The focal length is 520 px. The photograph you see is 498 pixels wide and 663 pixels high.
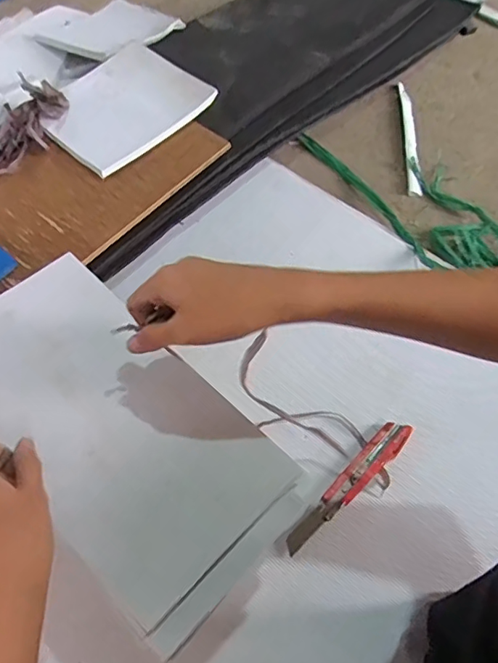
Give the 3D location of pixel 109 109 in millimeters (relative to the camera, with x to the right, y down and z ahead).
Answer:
(-202, -320, 750)

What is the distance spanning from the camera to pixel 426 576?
0.546 m

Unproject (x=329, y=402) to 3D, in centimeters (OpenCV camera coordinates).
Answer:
(9.9, 8.8, 64.0)

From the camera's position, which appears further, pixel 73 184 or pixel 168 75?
pixel 168 75

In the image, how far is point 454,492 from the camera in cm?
59.0

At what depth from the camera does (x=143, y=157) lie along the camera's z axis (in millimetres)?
725

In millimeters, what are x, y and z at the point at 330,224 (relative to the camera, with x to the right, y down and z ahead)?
(122, -160, 775)

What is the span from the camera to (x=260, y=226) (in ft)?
2.518

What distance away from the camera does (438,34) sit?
1018 mm

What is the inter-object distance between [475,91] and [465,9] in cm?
27.5

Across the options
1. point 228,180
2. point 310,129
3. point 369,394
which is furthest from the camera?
point 310,129

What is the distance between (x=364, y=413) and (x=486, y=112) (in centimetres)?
64.0

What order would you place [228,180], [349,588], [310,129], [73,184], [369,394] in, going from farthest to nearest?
[310,129] > [228,180] > [73,184] > [369,394] > [349,588]

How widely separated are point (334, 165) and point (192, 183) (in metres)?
0.272

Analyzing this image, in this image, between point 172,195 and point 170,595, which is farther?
point 172,195

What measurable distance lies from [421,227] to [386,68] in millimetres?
328

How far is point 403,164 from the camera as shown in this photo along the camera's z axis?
872mm

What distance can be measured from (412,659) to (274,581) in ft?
0.494

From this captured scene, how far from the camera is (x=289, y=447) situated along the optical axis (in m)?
0.613

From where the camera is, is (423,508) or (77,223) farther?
(77,223)

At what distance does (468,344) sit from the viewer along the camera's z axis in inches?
13.08

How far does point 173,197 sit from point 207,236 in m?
0.083

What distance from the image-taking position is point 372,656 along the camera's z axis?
51.8 cm
